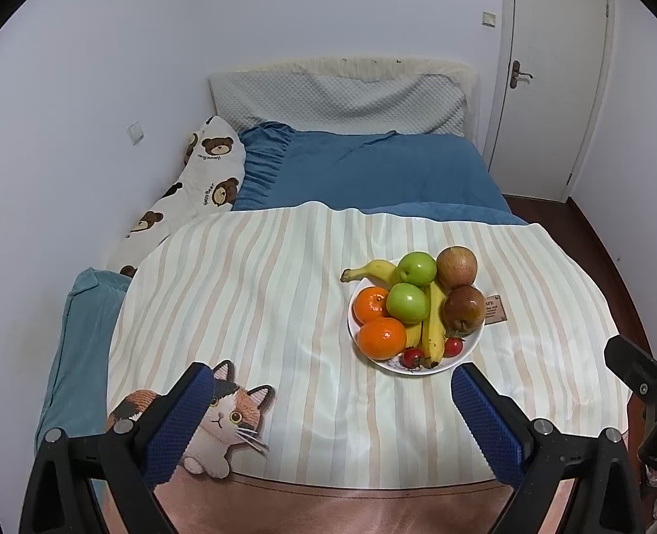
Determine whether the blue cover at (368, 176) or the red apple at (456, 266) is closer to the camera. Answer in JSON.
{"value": "red apple"}
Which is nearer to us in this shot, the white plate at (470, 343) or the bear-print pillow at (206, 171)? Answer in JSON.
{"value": "white plate"}
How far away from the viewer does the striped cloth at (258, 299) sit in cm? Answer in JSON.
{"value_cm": 41.3}
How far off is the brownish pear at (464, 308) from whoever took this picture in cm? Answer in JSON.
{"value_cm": 34.2}
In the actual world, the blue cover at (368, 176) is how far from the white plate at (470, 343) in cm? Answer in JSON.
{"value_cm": 98.6}
